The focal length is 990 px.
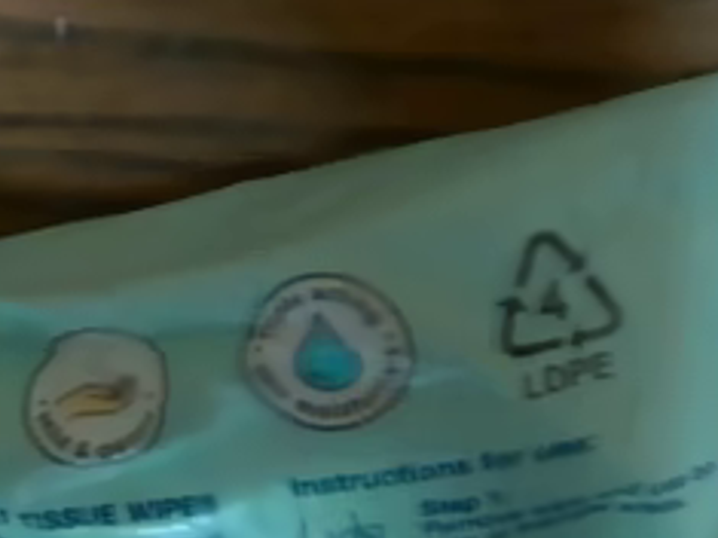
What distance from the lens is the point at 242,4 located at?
9.0cm

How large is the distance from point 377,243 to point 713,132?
0.03 m

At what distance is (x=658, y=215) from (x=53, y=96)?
57 millimetres

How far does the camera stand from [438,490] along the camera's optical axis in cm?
8.3

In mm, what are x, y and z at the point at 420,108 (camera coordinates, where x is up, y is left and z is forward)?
(14, -5, 91)

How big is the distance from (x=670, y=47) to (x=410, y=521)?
46 millimetres

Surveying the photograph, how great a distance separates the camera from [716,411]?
0.08m

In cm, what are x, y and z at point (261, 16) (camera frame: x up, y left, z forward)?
(2.3, 0.9, 9.0)

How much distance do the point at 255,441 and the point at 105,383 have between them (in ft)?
0.05

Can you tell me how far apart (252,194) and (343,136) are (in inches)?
0.40

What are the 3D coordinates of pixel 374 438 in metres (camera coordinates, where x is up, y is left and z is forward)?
(-0.014, -0.001, 0.082)

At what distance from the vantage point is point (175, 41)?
92mm

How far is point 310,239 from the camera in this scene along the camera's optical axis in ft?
0.27

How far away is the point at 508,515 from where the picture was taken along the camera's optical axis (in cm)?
8.4

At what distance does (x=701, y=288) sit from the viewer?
0.271ft

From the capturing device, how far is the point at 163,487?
3.23 inches

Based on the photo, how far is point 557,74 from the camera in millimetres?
89
